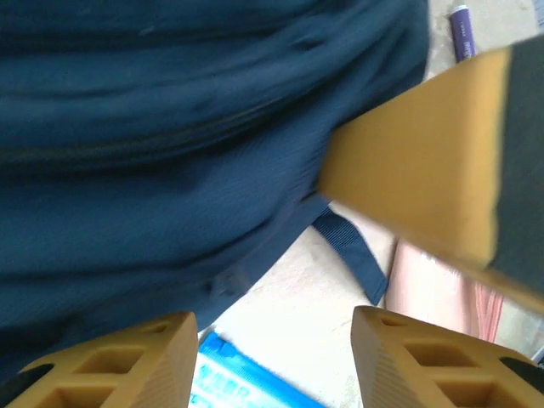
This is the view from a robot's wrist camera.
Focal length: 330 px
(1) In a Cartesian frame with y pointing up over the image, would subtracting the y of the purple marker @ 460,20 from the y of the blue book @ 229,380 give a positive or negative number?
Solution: Negative
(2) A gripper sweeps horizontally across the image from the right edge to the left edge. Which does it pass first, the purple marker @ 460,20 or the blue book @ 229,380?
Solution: The purple marker
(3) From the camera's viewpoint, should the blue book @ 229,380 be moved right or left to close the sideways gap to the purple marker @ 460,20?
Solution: Right
